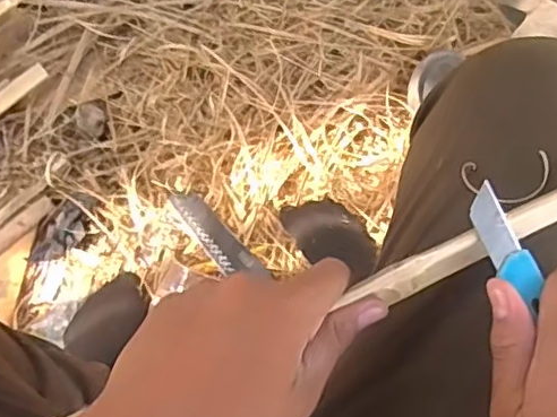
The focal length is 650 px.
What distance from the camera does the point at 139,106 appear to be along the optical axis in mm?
940

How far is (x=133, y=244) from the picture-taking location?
848 millimetres

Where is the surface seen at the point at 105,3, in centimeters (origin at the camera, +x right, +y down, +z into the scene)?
(-26.4, -31.5, 100.5)

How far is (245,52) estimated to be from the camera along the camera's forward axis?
93.1 centimetres

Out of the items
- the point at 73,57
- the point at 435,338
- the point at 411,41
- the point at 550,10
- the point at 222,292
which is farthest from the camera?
the point at 73,57

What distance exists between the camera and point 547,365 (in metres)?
0.299

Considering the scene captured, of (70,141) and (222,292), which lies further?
(70,141)

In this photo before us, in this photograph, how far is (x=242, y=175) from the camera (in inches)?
33.33

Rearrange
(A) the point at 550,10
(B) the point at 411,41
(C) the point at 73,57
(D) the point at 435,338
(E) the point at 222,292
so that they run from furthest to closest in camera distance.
(C) the point at 73,57
(B) the point at 411,41
(A) the point at 550,10
(D) the point at 435,338
(E) the point at 222,292

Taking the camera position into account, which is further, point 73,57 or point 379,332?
point 73,57

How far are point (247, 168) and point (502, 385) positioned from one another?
0.572 metres

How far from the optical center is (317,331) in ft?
1.042

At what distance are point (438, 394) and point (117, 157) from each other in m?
0.662

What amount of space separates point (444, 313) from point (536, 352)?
2.35 inches

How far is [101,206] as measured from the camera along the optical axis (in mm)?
855

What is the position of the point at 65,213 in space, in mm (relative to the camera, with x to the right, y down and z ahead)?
(-277, 4, 879)

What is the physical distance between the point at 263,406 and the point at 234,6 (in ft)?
2.465

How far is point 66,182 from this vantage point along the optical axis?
0.871 m

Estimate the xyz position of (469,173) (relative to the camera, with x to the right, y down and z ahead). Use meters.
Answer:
(0.108, -0.020, 0.361)

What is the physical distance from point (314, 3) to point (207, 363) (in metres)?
0.704

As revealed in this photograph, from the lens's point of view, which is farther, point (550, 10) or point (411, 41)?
point (411, 41)

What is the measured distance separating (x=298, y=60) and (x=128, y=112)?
0.254 meters

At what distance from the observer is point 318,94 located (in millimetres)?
879
